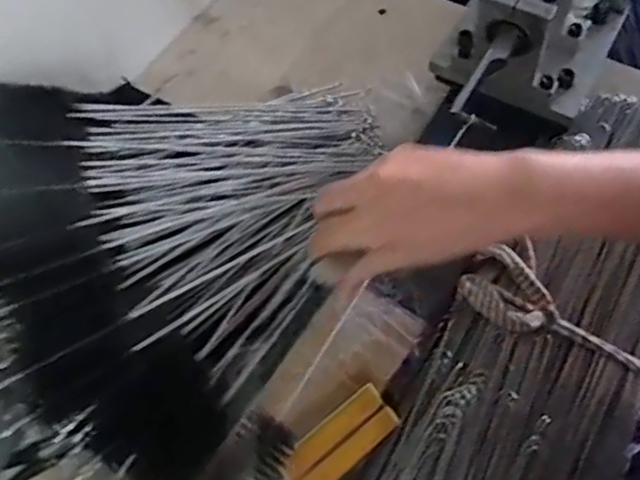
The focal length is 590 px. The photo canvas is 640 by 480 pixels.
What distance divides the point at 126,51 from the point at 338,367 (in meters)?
0.440

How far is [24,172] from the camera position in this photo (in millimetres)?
444

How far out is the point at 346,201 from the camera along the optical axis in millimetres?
344

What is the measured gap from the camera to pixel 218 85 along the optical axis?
0.664 meters

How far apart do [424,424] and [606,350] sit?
0.158 meters

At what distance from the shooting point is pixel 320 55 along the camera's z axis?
2.227ft

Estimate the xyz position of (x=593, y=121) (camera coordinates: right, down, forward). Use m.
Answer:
(0.265, -0.115, 0.534)

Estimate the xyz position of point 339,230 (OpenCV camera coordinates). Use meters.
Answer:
(0.013, -0.007, 0.348)

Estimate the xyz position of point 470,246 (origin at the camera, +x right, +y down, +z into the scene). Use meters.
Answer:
(0.088, 0.003, 0.336)

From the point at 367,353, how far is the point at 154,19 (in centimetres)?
46.2

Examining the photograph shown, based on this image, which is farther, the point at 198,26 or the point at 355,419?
the point at 198,26

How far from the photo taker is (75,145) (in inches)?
18.63

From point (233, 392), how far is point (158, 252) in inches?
4.84

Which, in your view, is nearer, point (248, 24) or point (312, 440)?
point (312, 440)

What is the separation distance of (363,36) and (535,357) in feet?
1.372

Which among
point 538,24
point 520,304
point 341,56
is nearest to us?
point 538,24

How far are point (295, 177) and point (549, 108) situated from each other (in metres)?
0.237

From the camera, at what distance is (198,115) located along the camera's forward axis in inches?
22.20

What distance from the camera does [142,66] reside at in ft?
2.300

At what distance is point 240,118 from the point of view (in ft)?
1.878

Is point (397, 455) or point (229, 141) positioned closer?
point (397, 455)

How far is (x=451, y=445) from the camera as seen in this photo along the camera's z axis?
443mm

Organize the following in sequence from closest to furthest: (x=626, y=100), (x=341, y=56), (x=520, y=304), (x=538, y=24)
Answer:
(x=538, y=24)
(x=520, y=304)
(x=626, y=100)
(x=341, y=56)
